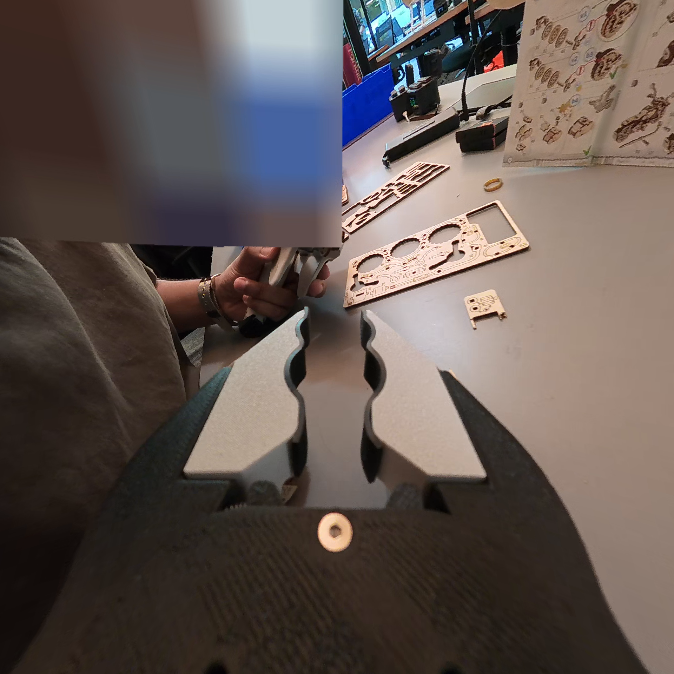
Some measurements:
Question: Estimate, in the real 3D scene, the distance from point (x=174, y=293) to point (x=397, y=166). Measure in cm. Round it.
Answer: My estimate is 43 centimeters.

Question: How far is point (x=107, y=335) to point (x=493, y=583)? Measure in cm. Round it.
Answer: About 29 centimeters.

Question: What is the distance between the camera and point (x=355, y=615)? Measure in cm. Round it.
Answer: About 4 centimeters.

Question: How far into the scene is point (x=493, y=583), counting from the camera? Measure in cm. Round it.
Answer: 4 centimeters, roughly.

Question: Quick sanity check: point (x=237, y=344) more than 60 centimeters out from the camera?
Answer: no

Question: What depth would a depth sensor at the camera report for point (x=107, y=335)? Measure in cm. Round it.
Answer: Looks like 23 centimeters.

